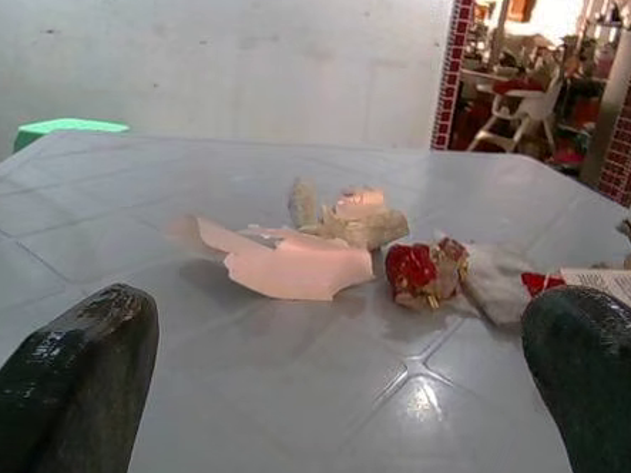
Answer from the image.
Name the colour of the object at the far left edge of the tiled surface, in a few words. Bright green
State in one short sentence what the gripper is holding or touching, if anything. The gripper is not holding anything between its fingers.
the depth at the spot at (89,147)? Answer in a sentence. That's 0.793 m.
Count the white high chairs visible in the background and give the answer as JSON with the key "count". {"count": 1}
